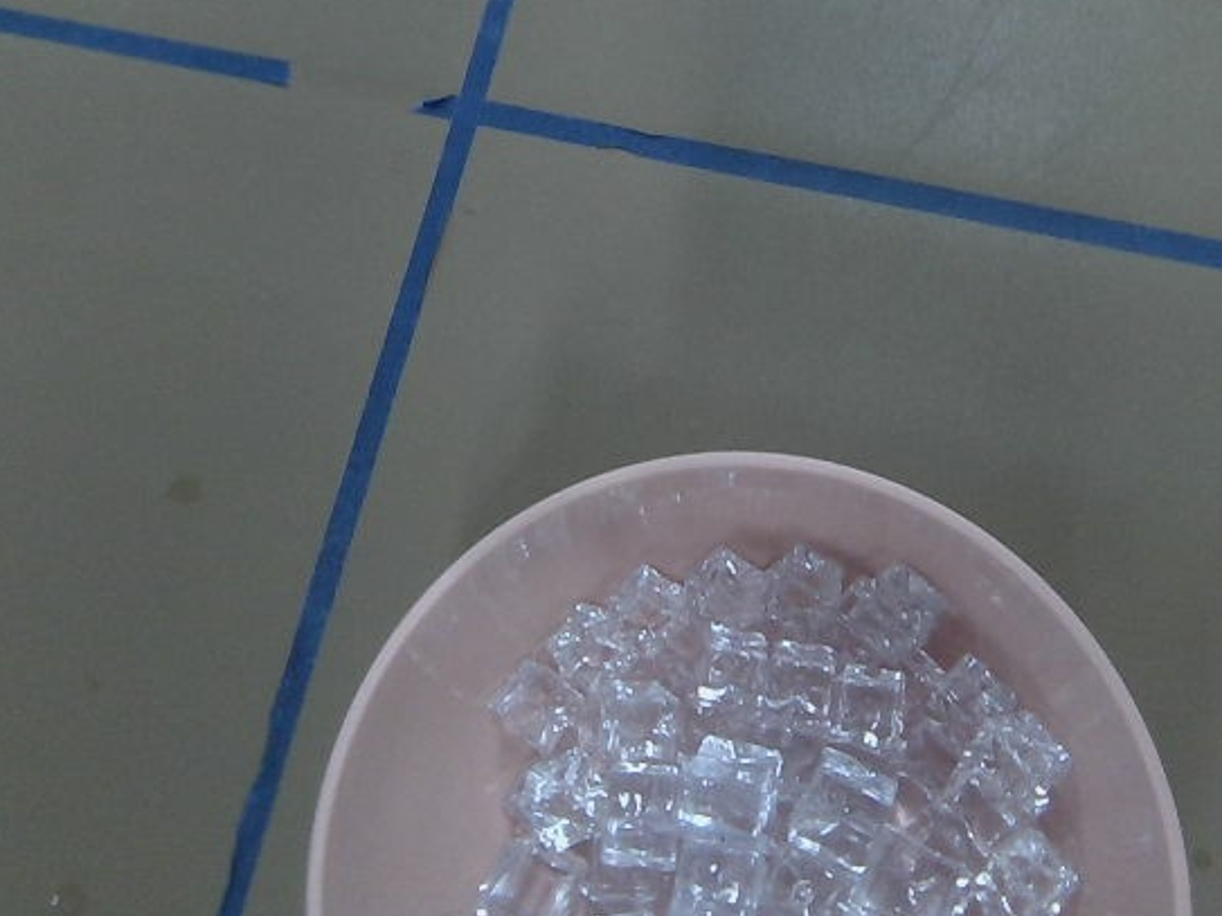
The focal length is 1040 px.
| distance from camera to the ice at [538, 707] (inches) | 12.0 |
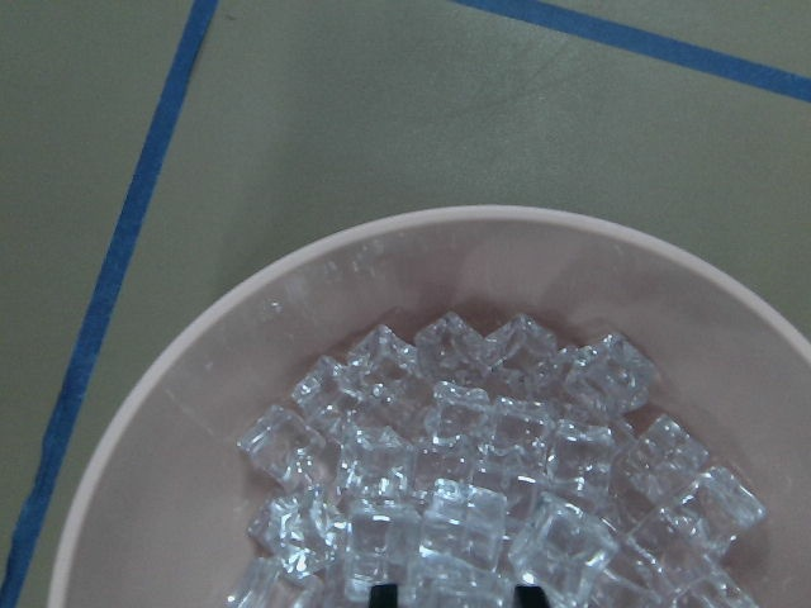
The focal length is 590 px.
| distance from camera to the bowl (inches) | 6.5 |
